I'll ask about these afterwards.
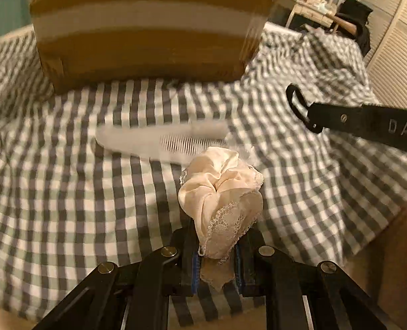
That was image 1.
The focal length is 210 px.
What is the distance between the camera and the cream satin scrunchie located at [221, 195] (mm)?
Roughly 102 millimetres from the viewpoint.
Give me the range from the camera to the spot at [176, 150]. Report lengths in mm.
Approximately 200 millimetres.
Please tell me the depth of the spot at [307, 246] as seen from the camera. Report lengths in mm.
160 millimetres or so.
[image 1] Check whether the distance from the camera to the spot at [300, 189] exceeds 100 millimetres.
Yes.
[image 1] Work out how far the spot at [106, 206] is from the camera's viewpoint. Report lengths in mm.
Depth: 159 millimetres.
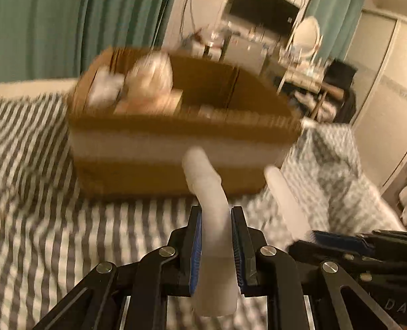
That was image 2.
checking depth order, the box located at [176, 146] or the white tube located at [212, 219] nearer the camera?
The white tube is in front.
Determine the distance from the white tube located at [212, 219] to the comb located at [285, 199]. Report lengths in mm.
~99 millimetres
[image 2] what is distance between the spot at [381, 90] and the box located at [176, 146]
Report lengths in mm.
About 2532 millimetres, straight-line.
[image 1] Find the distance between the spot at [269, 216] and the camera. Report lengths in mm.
The camera is 176 millimetres from the spot at [269, 216].
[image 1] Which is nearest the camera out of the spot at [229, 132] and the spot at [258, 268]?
The spot at [258, 268] is closer.
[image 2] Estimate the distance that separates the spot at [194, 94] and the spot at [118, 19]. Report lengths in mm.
approx 1858 millimetres
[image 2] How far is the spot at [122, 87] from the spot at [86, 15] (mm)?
Straight line: 2009 millimetres.
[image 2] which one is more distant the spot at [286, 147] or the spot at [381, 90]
The spot at [381, 90] is the more distant one.
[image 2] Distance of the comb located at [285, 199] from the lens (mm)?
It's about 182 millimetres away.
